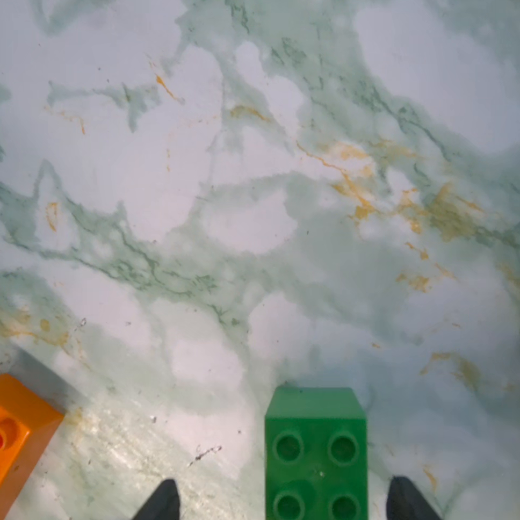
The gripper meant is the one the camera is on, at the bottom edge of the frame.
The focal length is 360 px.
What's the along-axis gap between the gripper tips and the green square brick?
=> about 0.017 m
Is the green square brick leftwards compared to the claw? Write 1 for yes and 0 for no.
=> 0
